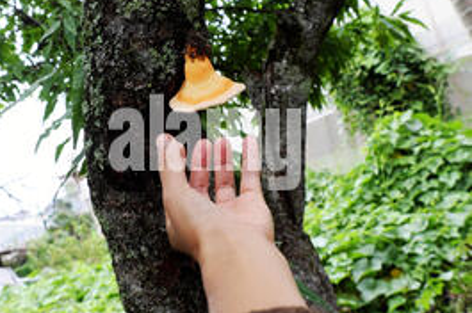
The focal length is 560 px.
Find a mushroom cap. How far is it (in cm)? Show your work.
Pixel: (203, 86)
Edge pixels: (170, 100), (241, 82)
Apparent span = √((241 − 170)² + (100 − 82)²) = 73 px
Real span ≈ 7.0 cm
Distance from the camera = focal length × real span / apparent span = 560 × 7.0 / 73 = 53.7 cm
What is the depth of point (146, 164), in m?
0.558
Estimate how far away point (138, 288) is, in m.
0.585
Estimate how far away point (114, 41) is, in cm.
55.6
